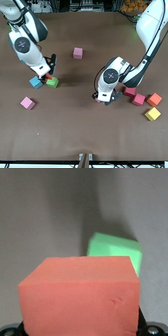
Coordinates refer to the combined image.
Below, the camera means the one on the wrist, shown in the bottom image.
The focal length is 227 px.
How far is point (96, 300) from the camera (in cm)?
11.1
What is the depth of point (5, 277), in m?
0.330
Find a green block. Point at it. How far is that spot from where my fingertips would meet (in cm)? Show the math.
Where the fingertips would meet: pixel (87, 307), depth: about 16.4 cm
Green block: pixel (115, 250), depth: about 25.3 cm
Ahead = object depth - fingertip depth = 25.3 - 16.4 = 8.9 cm
Right of the fingertips: about 2.6 cm
Down from the fingertips: about -3.2 cm
Straight-line distance = sqrt(ahead^2 + right^2 + down^2) = sqrt(8.9^2 + 2.6^2 + (-3.2)^2) = 9.8 cm
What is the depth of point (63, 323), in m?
0.111
